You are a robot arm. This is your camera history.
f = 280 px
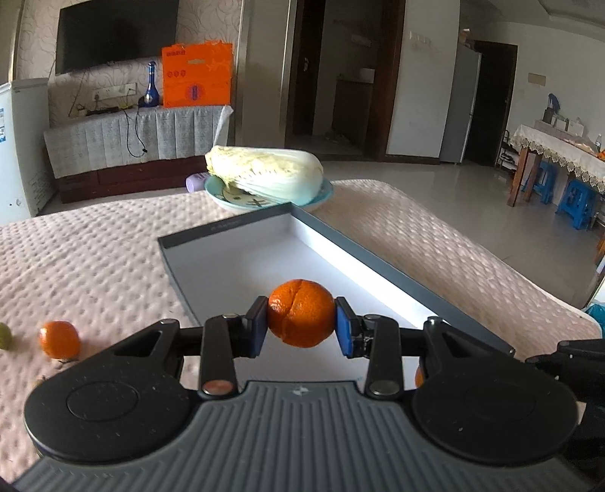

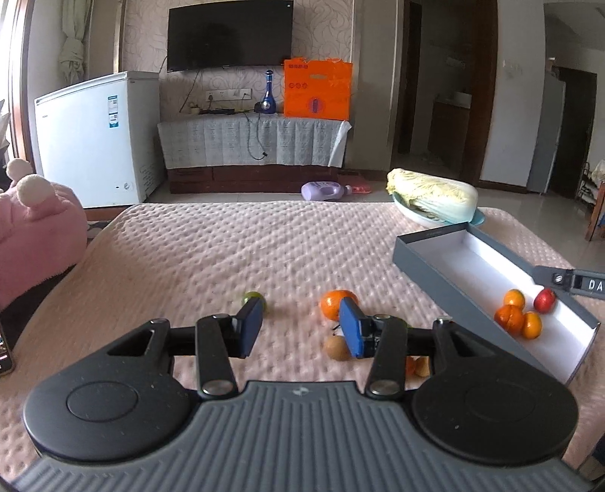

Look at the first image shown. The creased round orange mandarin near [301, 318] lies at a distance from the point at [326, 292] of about 0.8 in.
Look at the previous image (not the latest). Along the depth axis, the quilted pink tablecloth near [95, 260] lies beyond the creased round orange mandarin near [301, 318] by 6.0 in.
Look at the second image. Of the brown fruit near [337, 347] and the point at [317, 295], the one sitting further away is the point at [317, 295].
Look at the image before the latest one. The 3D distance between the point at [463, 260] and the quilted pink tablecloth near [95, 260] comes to 19.3 in.
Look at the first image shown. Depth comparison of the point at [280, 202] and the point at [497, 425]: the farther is the point at [280, 202].
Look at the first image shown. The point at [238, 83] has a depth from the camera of 70.4 in.
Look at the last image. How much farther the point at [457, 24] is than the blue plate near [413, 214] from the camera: 78.8 in.
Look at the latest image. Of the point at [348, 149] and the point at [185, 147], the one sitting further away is the point at [348, 149].
